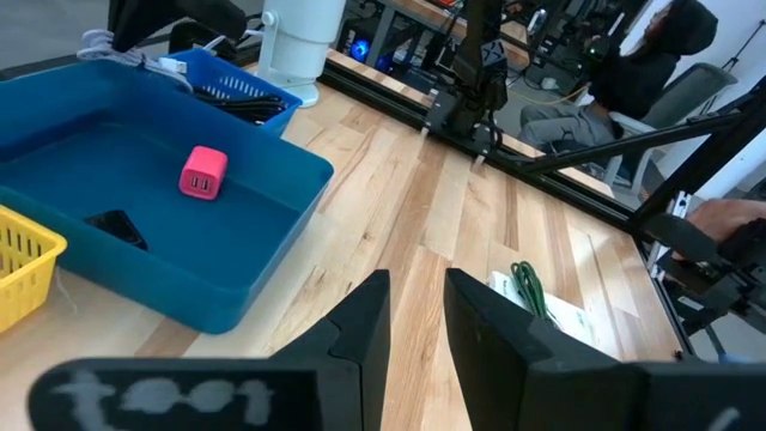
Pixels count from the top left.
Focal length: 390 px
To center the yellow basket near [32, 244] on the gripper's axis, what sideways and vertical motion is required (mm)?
Move the gripper 227 millimeters to the left and 40 millimeters down.
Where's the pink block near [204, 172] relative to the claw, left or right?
Looks like left.
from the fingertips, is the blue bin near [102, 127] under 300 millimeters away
nope
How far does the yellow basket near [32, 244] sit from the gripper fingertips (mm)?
approx 259 millimeters
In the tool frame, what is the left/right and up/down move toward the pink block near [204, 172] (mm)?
The in-plane displacement from the gripper axis to the pink block near [204, 172] amounts to 177 millimeters to the left and 25 millimeters down.
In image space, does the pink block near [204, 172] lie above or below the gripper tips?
The pink block near [204, 172] appears above the gripper tips in the 2D image.
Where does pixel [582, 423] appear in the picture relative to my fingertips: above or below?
In the picture, pixel [582, 423] is below the fingertips.
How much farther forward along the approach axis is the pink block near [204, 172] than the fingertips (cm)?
The pink block near [204, 172] is 24.8 centimeters ahead.
